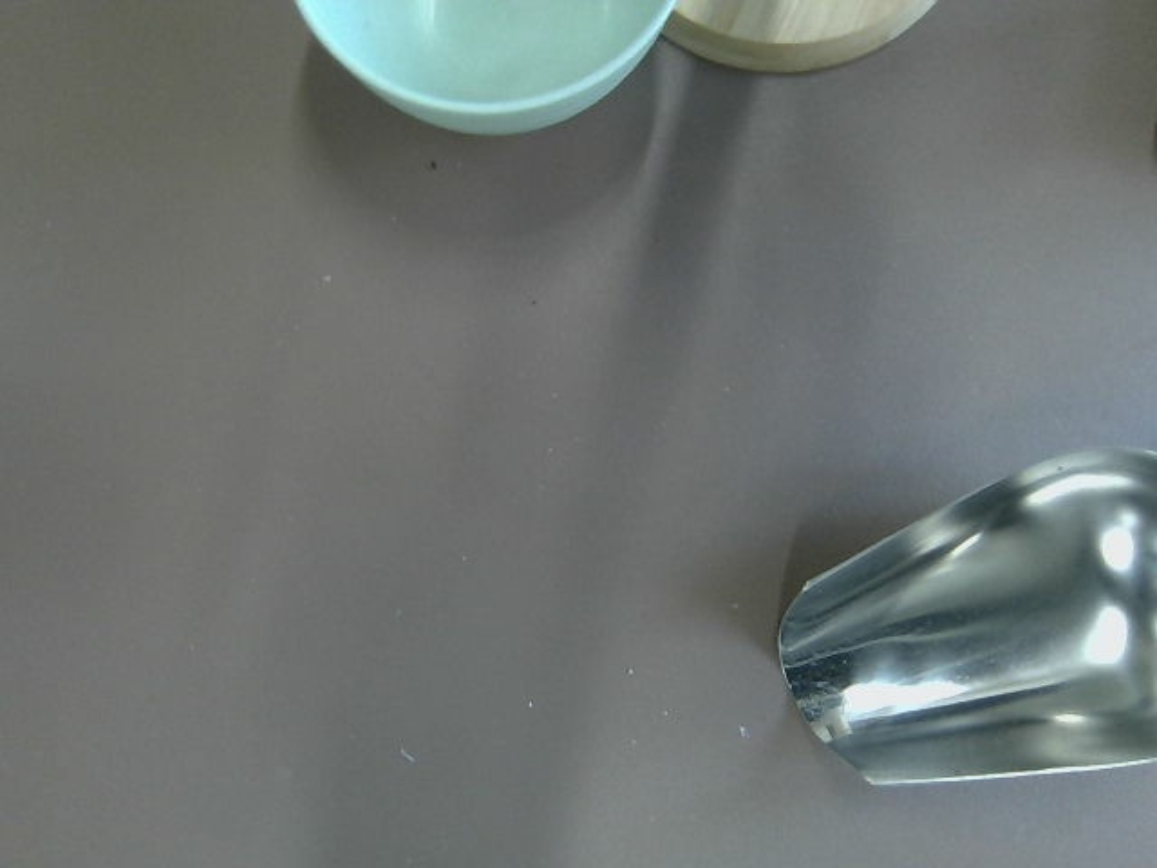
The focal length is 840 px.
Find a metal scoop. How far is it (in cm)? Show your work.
Position in the image: (977, 633)
Edges: (963, 497), (983, 779)
Size in the image = √((983 - 963)² + (779 - 497)²) = 283 px
Real size ≈ 9.8 cm
Depth = focal length × real size / size in the image = 840 × 9.8 / 283 = 29.1 cm
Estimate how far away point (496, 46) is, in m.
0.317
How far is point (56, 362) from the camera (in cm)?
31.6
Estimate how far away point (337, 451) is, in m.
0.310
